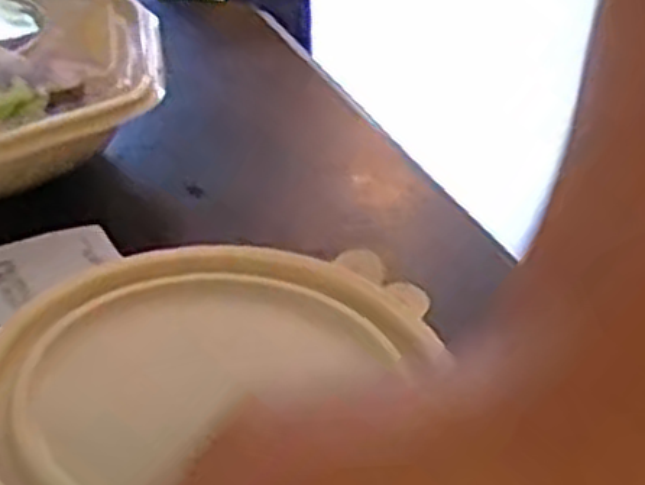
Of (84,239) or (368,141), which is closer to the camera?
(84,239)

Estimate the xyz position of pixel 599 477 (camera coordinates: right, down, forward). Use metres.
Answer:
(0.051, 0.043, 0.188)

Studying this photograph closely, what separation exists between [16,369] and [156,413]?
46 mm

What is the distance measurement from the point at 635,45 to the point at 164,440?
0.522 feet

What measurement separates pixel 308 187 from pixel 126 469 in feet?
1.45

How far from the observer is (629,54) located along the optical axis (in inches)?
10.36

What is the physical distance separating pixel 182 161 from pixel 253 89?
0.230 feet

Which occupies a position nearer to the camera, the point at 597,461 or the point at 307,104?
the point at 597,461

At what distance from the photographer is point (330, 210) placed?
2.296 ft

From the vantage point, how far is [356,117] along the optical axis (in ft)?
2.34

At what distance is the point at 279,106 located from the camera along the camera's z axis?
27.36 inches

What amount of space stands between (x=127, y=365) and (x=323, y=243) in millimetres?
395

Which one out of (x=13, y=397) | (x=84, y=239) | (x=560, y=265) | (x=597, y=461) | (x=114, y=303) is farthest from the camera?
(x=84, y=239)

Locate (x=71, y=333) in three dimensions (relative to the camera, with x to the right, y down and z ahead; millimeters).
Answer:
(-79, 28, 315)

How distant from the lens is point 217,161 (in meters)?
0.67

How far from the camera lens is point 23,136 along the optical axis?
0.40m

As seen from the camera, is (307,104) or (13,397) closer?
(13,397)

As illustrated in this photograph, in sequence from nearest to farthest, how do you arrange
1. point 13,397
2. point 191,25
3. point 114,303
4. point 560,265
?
point 560,265
point 13,397
point 114,303
point 191,25

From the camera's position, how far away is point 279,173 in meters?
0.69

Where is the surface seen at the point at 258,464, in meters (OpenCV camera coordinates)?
(-0.013, 0.044, 0.202)

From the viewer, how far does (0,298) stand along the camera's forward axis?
401 mm

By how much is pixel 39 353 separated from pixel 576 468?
0.18 metres

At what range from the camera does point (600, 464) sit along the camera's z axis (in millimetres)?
190
